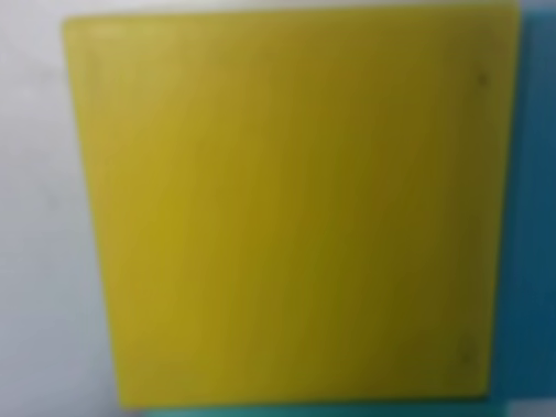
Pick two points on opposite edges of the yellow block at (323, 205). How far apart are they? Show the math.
Physical span ~ 4.8 cm
Endpoints: (93, 212), (502, 200)
Span in the image = sqrt((502 - 93)**2 + (212 - 200)**2) = 409 px
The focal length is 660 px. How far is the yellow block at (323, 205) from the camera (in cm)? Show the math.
Depth = focal length * physical span / span in the image = 660 * 4.8 / 409 = 7.7 cm
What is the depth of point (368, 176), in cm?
7.7
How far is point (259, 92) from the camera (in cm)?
7.3
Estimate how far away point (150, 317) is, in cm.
8.2
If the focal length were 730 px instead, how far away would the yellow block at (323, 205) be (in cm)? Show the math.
Depth = focal length * physical span / span in the image = 730 * 4.8 / 409 = 8.6 cm
